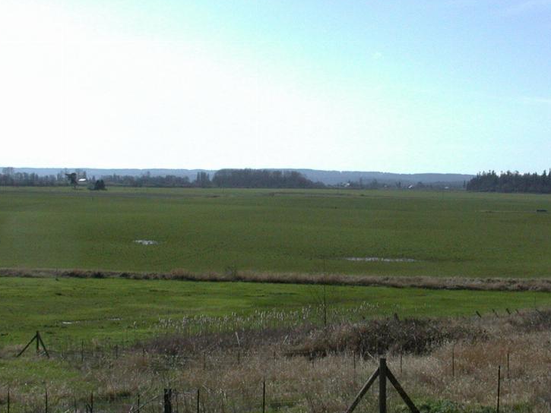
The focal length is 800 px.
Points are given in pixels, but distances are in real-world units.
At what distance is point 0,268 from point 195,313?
77.4 ft

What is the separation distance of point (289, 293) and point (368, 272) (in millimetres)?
11952

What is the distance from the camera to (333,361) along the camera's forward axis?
21.6m

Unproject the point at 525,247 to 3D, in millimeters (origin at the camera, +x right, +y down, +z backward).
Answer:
(24336, 4045, -76028)

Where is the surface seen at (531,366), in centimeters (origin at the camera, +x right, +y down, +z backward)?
(583, 365, -1775)

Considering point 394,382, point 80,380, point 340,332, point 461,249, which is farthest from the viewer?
point 461,249

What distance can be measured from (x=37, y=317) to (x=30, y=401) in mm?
20276

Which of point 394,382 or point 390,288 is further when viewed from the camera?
point 390,288

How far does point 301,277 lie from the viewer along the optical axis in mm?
54684

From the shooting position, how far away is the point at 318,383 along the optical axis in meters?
16.5

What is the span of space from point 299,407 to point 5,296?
1321 inches

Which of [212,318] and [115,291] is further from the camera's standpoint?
[115,291]

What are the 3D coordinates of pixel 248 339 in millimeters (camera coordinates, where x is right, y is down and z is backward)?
(-934, 4667, -28168)

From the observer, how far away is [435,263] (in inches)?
2496

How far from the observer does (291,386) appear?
699 inches

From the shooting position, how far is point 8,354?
90.9 feet

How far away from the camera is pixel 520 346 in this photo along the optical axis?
22049 mm

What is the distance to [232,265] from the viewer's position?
6127 cm

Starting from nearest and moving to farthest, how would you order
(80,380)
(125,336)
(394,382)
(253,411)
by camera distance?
(394,382)
(253,411)
(80,380)
(125,336)

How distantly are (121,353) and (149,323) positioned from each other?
9096 millimetres

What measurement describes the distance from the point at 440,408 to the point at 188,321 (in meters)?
23.5

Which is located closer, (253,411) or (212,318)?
(253,411)

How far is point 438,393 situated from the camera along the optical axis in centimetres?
1487
